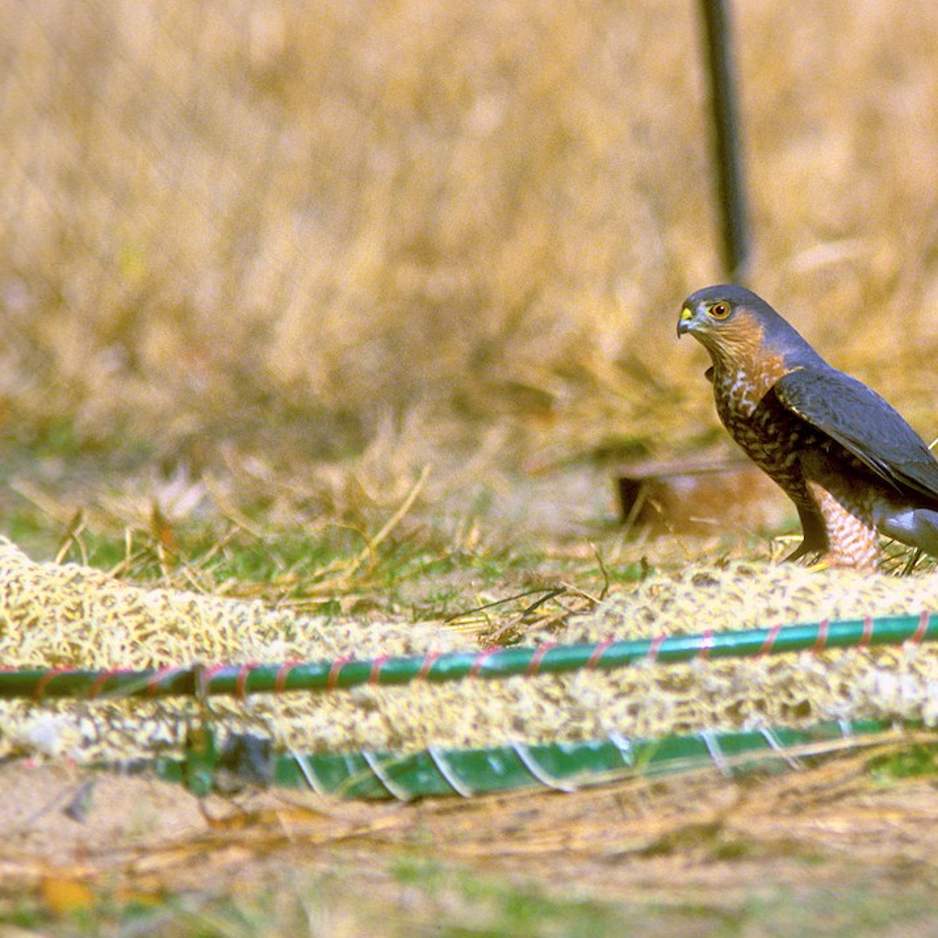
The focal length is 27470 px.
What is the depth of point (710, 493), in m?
16.26
